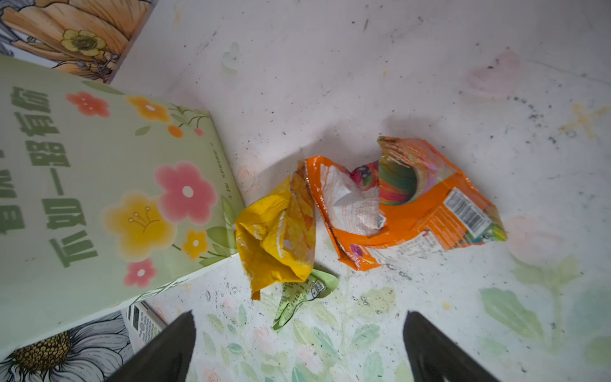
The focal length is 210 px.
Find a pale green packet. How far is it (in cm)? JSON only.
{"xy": [321, 283], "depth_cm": 26.4}
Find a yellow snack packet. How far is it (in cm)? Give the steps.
Pixel: (277, 223)
Opposite edges: (236, 243), (315, 222)
Apparent size = √((315 - 236)² + (243 - 222)²) = 82 px
Physical size ≈ 8.2 cm
Distance = focal length × physical size / apparent size = 210 × 8.2 / 82 = 21.0 cm
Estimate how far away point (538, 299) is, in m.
0.18
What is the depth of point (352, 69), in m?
0.23
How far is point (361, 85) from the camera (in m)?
0.23
